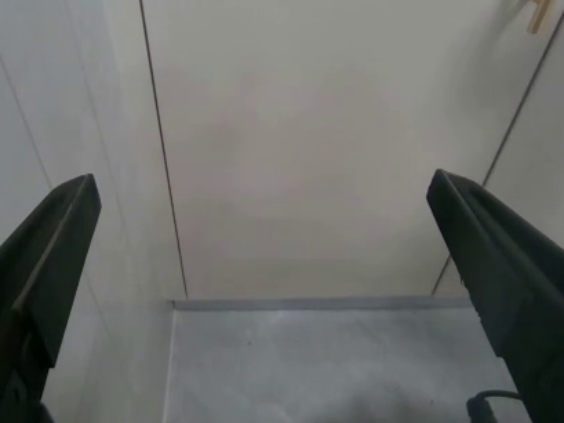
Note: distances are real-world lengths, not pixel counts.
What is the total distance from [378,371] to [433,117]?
0.442 metres

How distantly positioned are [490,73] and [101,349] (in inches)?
17.94

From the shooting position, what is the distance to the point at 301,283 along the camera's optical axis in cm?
70.4

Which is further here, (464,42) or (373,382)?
(373,382)

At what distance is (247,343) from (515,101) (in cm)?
52.8

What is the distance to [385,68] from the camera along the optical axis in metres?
0.447

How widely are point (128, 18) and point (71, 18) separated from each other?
7.7 cm

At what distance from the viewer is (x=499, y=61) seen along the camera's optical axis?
1.504ft

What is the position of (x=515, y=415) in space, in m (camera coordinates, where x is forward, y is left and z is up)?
(0.713, -0.348, -0.308)

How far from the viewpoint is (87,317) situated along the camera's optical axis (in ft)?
1.138

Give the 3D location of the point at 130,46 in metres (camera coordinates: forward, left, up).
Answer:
(0.393, 0.139, 0.151)

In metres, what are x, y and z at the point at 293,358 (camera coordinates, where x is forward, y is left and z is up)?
(0.755, -0.015, -0.246)

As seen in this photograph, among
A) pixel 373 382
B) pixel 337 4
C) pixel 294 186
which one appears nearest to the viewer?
pixel 337 4

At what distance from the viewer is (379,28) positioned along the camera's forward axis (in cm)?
41.5

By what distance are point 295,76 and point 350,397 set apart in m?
0.519

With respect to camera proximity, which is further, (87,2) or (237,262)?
(237,262)

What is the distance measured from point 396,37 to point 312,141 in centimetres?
13.4

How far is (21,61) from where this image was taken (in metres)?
0.240

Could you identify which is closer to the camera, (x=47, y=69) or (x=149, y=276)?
(x=47, y=69)

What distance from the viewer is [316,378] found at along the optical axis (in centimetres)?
73.6

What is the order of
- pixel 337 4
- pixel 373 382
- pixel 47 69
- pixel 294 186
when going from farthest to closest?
1. pixel 373 382
2. pixel 294 186
3. pixel 337 4
4. pixel 47 69

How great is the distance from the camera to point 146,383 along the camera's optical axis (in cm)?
55.0

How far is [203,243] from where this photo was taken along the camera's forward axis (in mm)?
611
